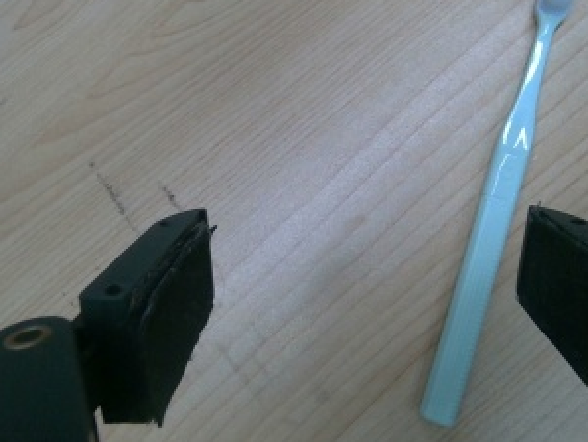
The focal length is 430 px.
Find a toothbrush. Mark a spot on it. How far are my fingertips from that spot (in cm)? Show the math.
Where the fingertips would meet: pixel (358, 237), depth ~ 11.4 cm
Toothbrush: pixel (488, 253), depth ~ 15.9 cm
Ahead = object depth - fingertip depth = 15.9 - 11.4 = 4.5 cm
Right of the fingertips ~ 5.2 cm
Down from the fingertips ~ 0.9 cm
Distance = sqrt(ahead**2 + right**2 + down**2) = sqrt(4.5**2 + 5.2**2 + 0.9**2) = 6.9 cm
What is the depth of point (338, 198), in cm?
17.3
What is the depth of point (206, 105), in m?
0.186
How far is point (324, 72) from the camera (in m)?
0.180
